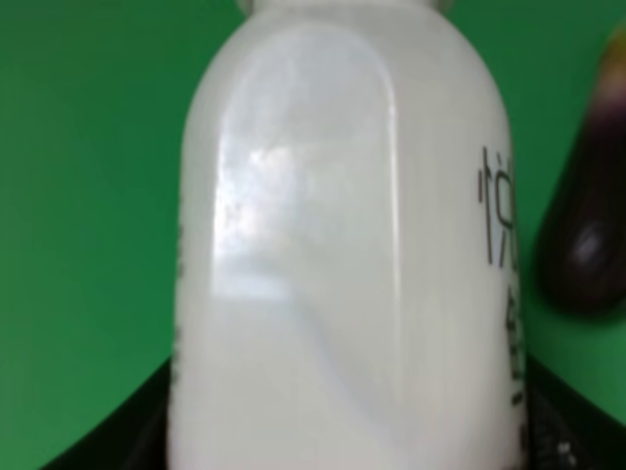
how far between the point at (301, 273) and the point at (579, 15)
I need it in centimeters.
Approx. 17.6 cm.
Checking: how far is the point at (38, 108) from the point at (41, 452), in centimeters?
Approx. 12.0 cm.
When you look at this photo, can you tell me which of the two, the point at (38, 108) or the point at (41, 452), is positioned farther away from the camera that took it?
The point at (38, 108).
